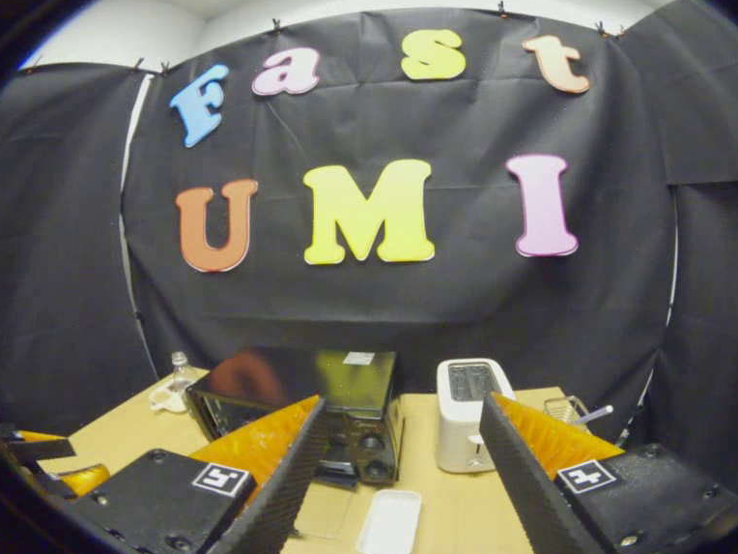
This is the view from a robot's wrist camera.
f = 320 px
- distant one of the spot at pixel x=575, y=328, the spot at pixel x=242, y=170: the spot at pixel x=242, y=170
- viewer distance to the spot at pixel x=155, y=392: 67.8 cm
- the spot at pixel x=232, y=101 camera range: 80.0 cm
- estimated depth of the spot at pixel x=491, y=160: 71.0 cm
- distance camera to the spot at pixel x=321, y=126: 78.6 cm
